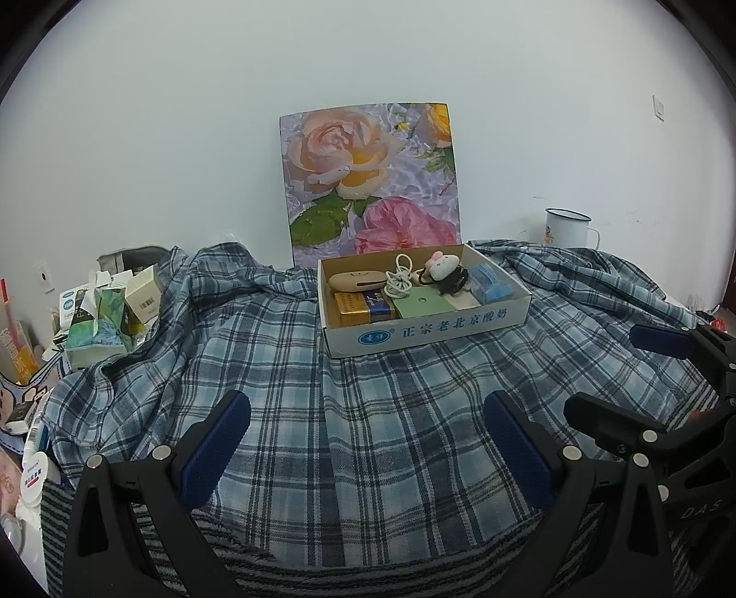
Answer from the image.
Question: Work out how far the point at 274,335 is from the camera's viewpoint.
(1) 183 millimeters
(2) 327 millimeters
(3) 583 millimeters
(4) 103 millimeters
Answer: 2

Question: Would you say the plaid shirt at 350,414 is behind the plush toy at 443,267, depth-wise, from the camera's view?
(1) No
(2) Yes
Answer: 1

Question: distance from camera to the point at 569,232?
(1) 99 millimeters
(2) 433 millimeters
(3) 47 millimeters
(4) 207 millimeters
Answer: 2

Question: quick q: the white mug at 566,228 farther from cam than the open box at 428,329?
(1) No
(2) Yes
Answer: 2

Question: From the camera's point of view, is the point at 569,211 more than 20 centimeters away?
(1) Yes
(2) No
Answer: 1

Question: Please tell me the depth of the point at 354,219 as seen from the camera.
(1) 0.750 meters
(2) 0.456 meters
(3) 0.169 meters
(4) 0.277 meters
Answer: 2

